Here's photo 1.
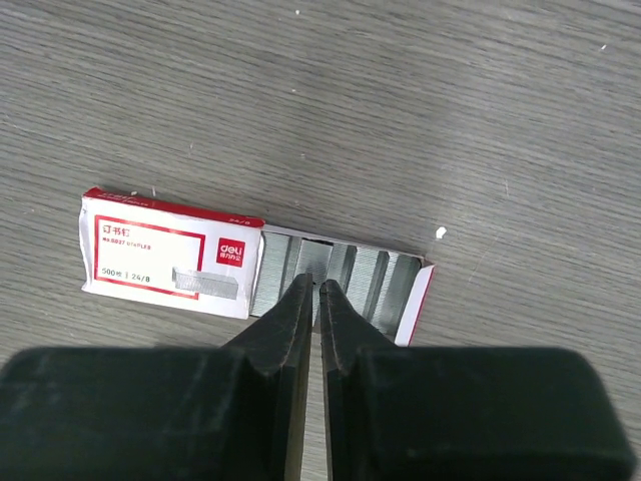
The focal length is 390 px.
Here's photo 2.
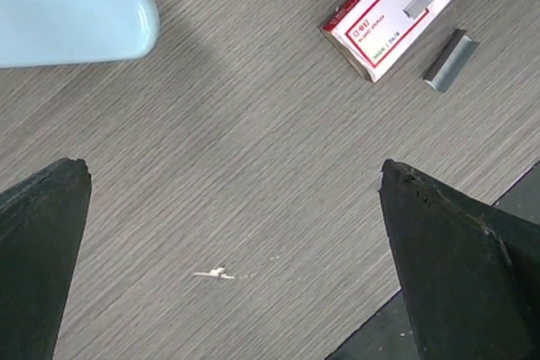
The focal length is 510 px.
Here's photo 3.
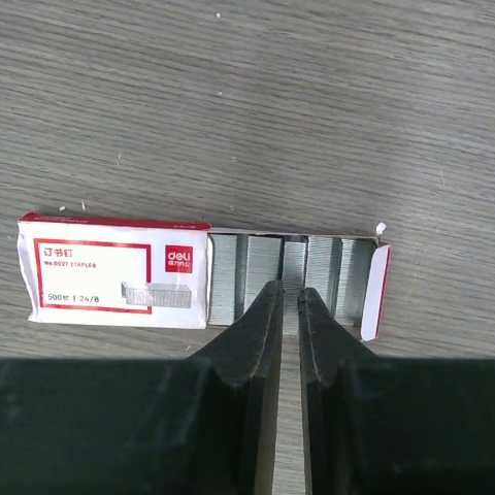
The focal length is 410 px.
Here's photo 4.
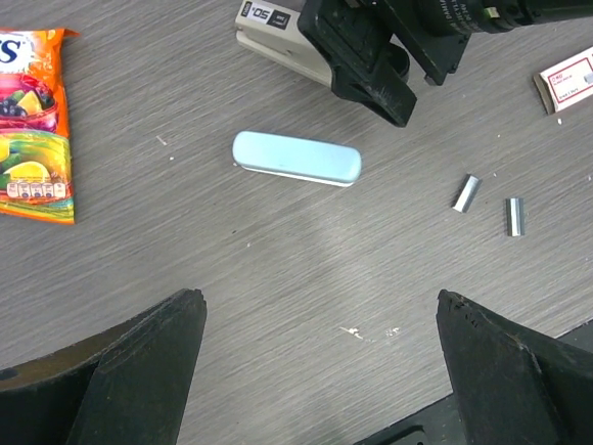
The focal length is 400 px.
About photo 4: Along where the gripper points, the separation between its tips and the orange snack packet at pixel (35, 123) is 203 millimeters.
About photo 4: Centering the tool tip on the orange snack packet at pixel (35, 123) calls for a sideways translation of 231 millimeters left.
